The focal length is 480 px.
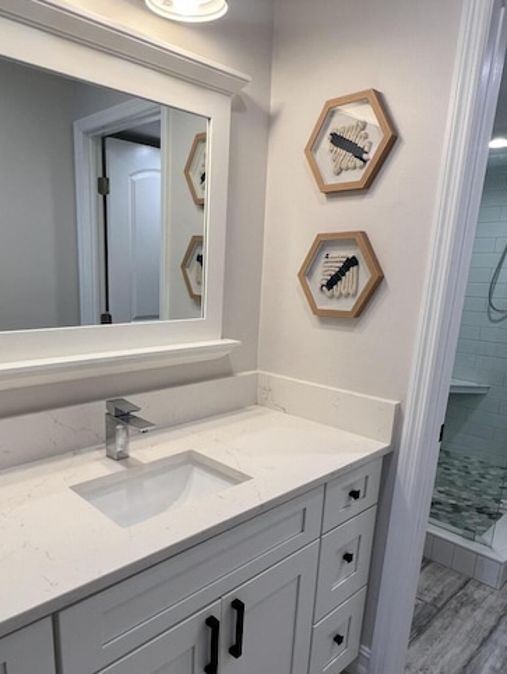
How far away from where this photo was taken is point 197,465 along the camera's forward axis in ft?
4.30

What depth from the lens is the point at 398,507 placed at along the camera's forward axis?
145cm

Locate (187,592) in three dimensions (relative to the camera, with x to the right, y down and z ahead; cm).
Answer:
(-13, 52, 90)

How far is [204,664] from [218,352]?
912 millimetres

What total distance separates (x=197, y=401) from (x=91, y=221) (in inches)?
25.7

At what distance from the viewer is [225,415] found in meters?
1.67

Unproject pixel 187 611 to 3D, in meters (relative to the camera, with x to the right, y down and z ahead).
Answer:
(-0.14, 0.57, 0.91)

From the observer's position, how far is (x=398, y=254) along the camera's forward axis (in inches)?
57.2

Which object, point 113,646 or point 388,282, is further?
point 388,282

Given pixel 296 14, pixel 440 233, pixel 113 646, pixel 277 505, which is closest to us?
pixel 113 646

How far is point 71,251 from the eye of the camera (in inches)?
49.1

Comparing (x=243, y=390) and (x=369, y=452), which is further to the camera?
(x=243, y=390)

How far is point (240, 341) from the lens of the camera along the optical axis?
1728 mm

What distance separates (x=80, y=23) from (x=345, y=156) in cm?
80

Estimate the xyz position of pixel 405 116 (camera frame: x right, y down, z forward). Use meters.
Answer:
(0.40, -0.59, 1.44)

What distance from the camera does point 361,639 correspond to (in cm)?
156

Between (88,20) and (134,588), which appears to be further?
(88,20)

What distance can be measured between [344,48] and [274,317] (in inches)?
32.6

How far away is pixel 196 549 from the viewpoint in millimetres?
903

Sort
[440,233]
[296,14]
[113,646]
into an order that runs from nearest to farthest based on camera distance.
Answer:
[113,646], [440,233], [296,14]

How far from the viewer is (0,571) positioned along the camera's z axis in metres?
0.72

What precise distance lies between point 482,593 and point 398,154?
1.88 metres

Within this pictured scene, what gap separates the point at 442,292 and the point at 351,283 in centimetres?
28
